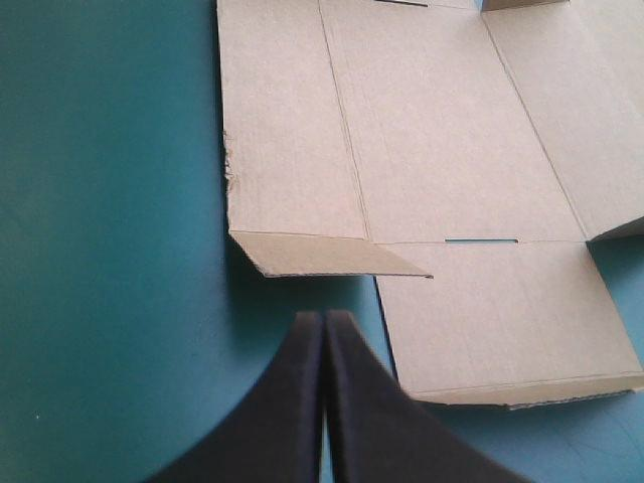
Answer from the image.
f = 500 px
### Give me the range from the camera to the spot at (423, 441). Round it.
About 3 inches.

### I need to know: is the spot at (329, 248) over 20 inches from the camera?
No

### Which has the larger distance to the camera, the spot at (63, 25) or the spot at (451, 454)?
The more distant is the spot at (63, 25).

